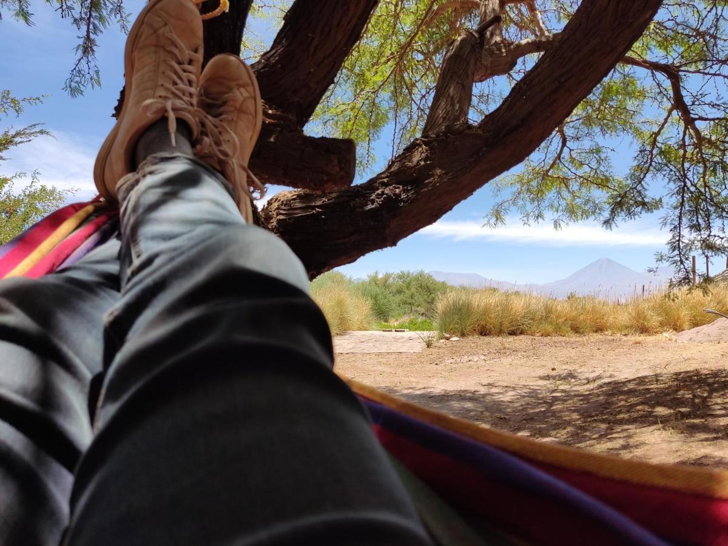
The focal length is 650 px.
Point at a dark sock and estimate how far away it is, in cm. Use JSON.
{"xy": [162, 141], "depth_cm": 84.5}
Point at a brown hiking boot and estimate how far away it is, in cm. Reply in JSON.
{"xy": [230, 124], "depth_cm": 104.8}
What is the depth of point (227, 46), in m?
1.225
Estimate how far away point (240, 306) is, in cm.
49.6
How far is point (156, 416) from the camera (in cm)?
46.0
